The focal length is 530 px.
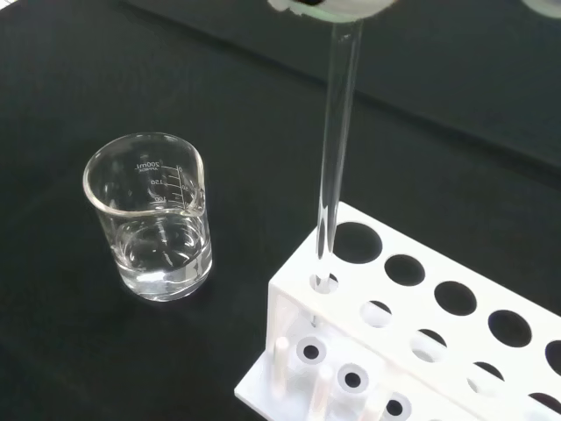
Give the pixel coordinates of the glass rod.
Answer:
(337, 149)

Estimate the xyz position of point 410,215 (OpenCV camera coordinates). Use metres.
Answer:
(0.102, 0.003, 0.427)

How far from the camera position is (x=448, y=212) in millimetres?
431

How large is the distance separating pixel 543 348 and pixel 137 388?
9.00 inches

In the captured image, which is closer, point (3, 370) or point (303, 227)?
point (3, 370)

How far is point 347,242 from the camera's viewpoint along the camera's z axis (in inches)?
12.13

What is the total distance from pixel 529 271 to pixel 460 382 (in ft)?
0.593

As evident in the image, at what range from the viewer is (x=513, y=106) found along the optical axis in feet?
1.718

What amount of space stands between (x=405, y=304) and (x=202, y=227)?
13.3 centimetres

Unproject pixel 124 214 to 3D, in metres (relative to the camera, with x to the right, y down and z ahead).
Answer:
(-0.085, 0.002, 0.287)

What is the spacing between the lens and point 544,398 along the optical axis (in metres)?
0.332

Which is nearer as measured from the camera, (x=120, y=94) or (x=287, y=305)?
(x=287, y=305)

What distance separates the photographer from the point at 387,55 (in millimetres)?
575

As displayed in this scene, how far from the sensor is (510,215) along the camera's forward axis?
0.431 meters

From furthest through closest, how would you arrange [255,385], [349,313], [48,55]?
[48,55], [255,385], [349,313]

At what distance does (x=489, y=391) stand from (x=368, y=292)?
122mm

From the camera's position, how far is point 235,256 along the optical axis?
1.298 ft

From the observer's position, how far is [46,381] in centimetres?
33.0
